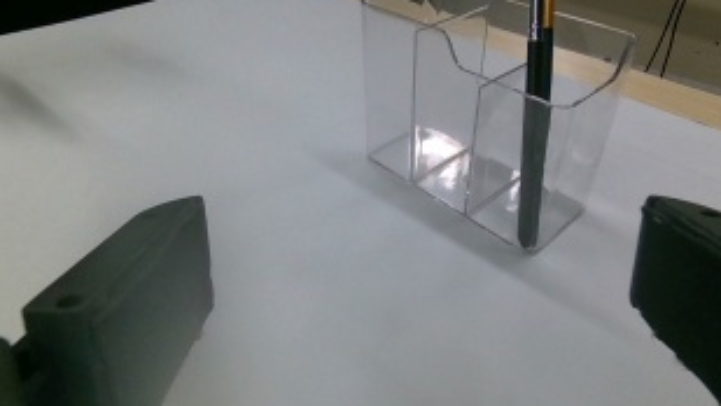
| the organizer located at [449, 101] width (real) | 13.0 centimeters |
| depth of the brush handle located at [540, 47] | 24.5 centimeters |
